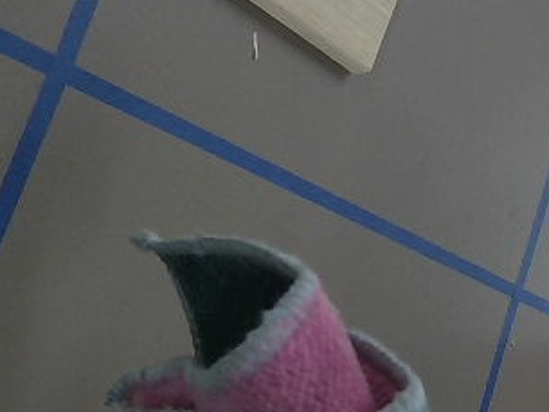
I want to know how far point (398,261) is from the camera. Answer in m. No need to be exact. 0.54 m
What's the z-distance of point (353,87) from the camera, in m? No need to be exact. 0.50 m
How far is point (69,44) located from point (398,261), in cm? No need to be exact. 26 cm
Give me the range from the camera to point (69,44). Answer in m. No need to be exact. 0.39 m
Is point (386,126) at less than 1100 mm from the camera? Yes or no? Yes
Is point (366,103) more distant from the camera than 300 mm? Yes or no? Yes
